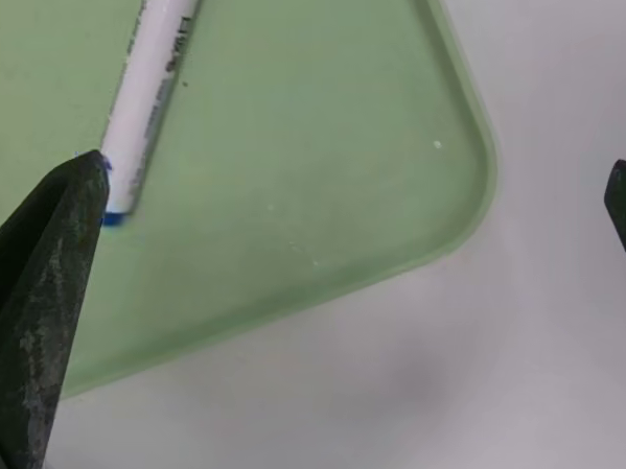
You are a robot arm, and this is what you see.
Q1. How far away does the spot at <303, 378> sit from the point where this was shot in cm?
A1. about 27.1 cm

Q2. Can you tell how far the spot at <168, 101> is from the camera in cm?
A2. about 22.7 cm

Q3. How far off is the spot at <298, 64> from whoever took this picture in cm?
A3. about 21.8 cm

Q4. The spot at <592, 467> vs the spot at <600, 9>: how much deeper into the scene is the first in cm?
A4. about 7.1 cm

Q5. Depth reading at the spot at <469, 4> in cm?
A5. about 21.0 cm

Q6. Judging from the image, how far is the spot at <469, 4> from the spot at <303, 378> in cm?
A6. about 15.3 cm

